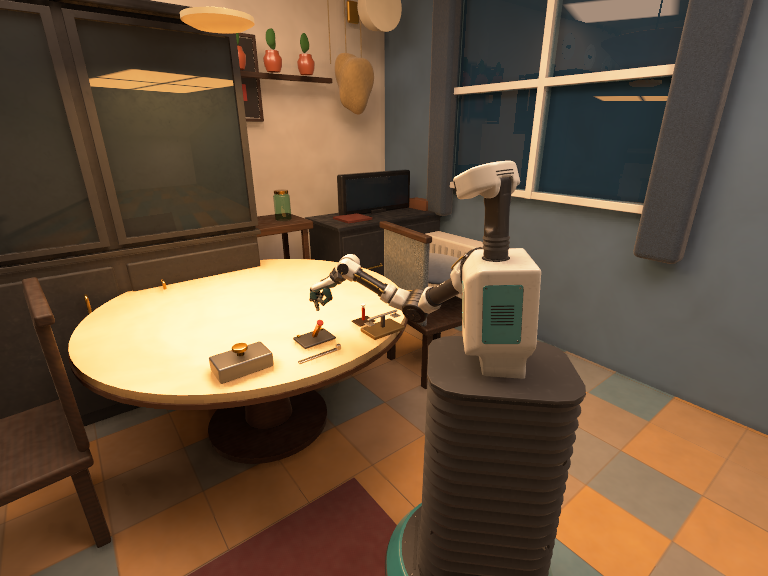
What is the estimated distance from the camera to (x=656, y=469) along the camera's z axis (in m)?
2.013

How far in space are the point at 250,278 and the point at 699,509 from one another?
99.09 inches

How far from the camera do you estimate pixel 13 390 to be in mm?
2052

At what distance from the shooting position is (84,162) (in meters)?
1.964

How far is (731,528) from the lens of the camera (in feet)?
5.623

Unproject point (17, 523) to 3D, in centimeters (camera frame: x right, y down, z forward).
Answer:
(-157.5, 101.2, 175.0)

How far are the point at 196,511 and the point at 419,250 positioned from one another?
5.491 ft

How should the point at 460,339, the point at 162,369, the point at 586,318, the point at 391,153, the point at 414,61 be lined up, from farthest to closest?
the point at 391,153 > the point at 414,61 > the point at 586,318 > the point at 162,369 > the point at 460,339

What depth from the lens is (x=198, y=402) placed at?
1.383 metres

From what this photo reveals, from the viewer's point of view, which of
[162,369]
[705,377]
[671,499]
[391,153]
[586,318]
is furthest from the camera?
[391,153]

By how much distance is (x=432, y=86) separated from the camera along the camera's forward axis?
335.7cm

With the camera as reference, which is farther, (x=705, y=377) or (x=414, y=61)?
(x=414, y=61)

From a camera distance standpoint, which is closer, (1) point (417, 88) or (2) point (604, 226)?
(2) point (604, 226)

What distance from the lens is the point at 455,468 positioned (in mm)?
1070

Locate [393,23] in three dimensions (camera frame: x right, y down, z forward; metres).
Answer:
(0.078, -2.173, 3.346)

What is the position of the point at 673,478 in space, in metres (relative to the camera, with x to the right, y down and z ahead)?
(1.393, 0.917, 1.960)

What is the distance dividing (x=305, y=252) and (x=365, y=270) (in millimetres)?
725

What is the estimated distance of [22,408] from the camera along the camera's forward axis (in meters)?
2.096

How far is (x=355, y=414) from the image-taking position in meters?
2.413

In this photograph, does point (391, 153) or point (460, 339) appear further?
point (391, 153)

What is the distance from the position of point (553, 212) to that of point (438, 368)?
225.1 centimetres

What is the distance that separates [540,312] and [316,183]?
7.601 ft

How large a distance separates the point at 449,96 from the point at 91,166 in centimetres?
251.6
